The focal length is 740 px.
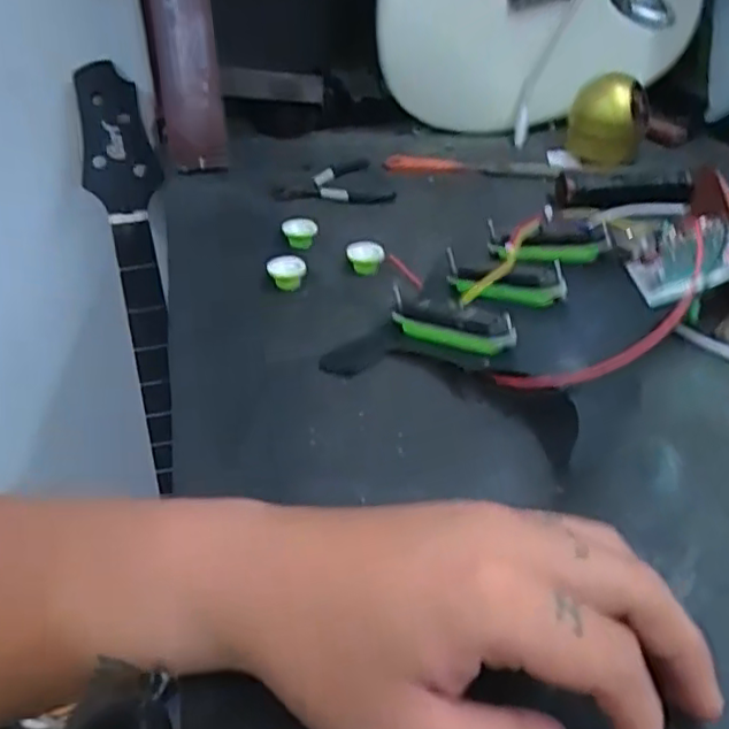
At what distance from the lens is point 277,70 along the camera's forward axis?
71.3cm

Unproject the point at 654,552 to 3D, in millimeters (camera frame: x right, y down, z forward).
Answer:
(124, 81, 318)

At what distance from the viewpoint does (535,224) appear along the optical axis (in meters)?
0.495

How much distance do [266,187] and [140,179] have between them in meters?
0.145

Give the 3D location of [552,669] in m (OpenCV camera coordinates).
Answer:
(0.056, 0.092, 0.222)

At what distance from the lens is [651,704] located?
232 millimetres

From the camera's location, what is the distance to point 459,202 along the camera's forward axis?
0.664 metres

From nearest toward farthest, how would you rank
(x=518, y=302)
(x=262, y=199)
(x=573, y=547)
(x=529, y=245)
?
(x=573, y=547), (x=518, y=302), (x=529, y=245), (x=262, y=199)

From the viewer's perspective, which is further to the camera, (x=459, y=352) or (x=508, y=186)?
(x=508, y=186)

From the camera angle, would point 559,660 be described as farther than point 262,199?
No

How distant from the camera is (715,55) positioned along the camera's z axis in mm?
727

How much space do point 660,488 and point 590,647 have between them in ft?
0.497

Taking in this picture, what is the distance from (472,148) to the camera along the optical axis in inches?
30.25

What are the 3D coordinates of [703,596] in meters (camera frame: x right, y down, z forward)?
(0.139, 0.095, 0.305)

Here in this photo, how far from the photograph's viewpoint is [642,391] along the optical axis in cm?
39.9

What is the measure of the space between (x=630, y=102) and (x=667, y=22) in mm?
185

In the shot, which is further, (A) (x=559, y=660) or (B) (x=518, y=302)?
(B) (x=518, y=302)

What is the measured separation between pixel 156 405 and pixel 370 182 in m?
0.350

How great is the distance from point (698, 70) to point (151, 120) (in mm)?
558

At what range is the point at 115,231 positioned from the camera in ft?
2.364

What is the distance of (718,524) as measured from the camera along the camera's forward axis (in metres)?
0.336

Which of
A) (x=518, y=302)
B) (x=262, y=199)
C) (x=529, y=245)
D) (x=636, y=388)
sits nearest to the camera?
(x=636, y=388)

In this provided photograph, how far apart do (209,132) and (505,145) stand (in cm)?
30.3
